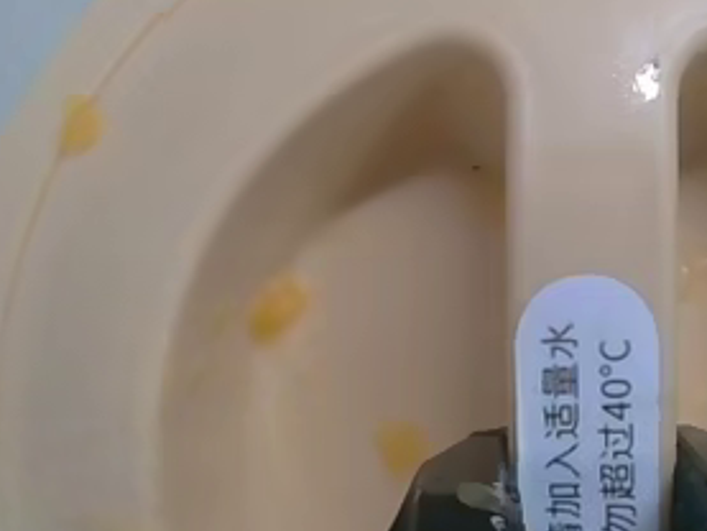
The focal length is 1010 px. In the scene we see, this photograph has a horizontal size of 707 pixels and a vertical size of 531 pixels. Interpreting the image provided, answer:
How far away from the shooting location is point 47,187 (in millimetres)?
107

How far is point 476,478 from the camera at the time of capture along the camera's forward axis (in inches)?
3.26

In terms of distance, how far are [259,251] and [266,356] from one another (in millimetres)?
12

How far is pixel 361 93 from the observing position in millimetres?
105

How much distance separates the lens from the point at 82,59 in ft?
0.36

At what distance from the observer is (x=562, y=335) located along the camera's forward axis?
9.1 centimetres

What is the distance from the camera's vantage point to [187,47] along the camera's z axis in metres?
0.11

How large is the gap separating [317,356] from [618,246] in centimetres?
3.7

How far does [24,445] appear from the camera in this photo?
0.10 m

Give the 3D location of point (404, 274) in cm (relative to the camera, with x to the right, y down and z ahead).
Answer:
(0.6, 0.1, 11.2)

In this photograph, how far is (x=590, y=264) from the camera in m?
0.09

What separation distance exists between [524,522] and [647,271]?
2.7 centimetres

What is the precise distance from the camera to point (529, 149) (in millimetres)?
97

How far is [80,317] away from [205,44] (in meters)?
0.03

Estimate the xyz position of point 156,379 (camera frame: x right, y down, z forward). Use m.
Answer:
(-0.019, 0.011, 0.102)

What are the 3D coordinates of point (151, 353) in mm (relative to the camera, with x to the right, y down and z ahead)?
(-20, 9, 102)

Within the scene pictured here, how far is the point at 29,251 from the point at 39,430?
0.71 inches
